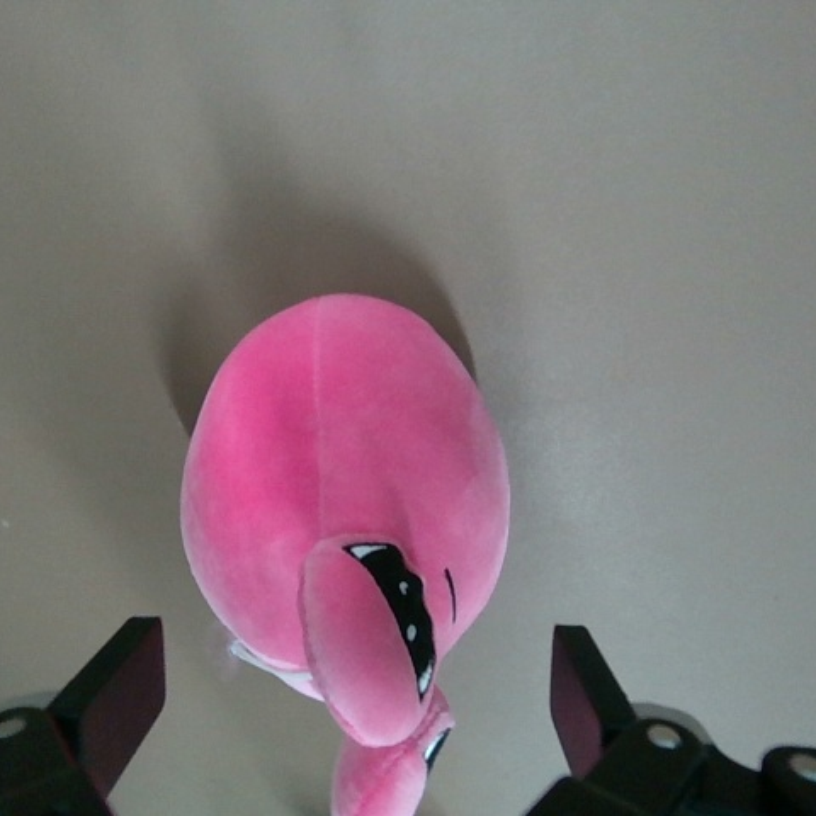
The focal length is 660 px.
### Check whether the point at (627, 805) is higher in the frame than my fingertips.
no

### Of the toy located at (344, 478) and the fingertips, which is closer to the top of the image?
the toy located at (344, 478)

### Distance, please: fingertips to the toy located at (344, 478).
~7 centimeters

